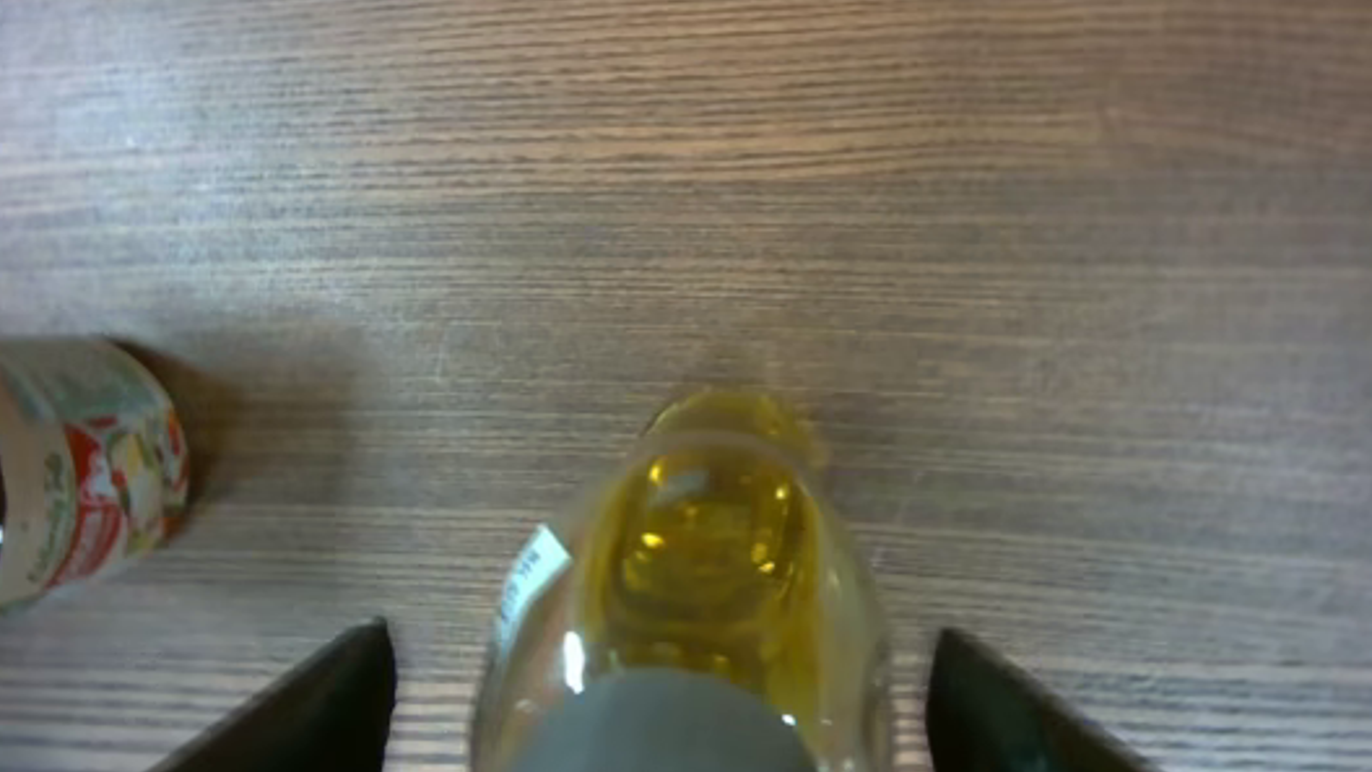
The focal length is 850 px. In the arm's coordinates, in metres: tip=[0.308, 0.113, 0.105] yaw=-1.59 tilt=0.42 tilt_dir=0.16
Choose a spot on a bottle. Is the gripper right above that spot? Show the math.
Bottle: pixel (11, 453)
Where the gripper would land: (699, 490)
Offset right in the image ≈ -0.137 m
Offset up in the image ≈ 0.013 m
Image right, in the arm's axes = (cos(yaw), sin(yaw)) = (cos(-1.59), sin(-1.59)) = (-0.019, -1.000)
Image up, in the arm's axes = (-sin(yaw), cos(yaw)) = (1.000, -0.019)
Move = offset right × image right + offset up × image up = -0.137 × (-0.019, -1.000) + 0.013 × (1.000, -0.019) = (0.016, 0.137) m
New position = tip + move = (0.308, 0.113) + (0.016, 0.137) = (0.324, 0.250) m
Distance to move = √(0.016² + 0.137²) = 0.138 m
Lined up (within 0.02 m)? 0.138 ≥ 0.02, so no
